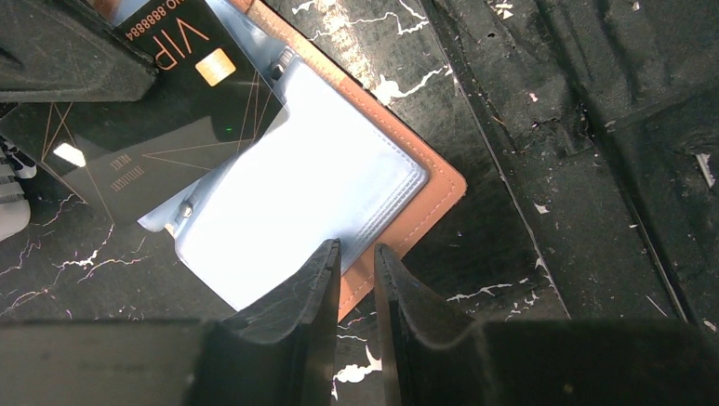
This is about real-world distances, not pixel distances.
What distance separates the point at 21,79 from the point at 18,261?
149 millimetres

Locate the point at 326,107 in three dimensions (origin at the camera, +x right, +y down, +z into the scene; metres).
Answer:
(-0.012, -0.034, 0.141)

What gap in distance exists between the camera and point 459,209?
0.473ft

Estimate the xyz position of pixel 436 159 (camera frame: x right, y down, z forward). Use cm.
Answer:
(2.7, -1.5, 14.0)

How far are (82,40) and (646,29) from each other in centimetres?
16.9

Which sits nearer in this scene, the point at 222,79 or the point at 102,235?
the point at 222,79

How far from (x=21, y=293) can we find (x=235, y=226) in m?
0.161

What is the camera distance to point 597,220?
0.142m

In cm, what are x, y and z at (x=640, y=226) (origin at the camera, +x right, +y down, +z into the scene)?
(9.9, 0.8, 14.0)

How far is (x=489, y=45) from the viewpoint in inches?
5.32

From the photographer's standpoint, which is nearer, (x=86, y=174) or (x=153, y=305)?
(x=86, y=174)

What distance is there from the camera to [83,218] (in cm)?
19.9

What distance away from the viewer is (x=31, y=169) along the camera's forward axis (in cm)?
20.1

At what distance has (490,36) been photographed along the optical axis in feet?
0.441

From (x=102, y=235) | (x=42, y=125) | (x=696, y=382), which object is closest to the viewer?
(x=696, y=382)

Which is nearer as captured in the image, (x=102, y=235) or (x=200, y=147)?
(x=200, y=147)

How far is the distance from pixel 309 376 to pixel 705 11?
14.4 cm

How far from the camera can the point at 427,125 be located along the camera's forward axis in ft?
0.462

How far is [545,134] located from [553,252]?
0.045 metres

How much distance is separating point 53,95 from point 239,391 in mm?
127

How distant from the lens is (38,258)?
0.705 ft

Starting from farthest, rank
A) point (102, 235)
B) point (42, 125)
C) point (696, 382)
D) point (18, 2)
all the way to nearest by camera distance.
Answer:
point (102, 235) → point (42, 125) → point (18, 2) → point (696, 382)

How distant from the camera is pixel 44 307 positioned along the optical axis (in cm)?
22.3
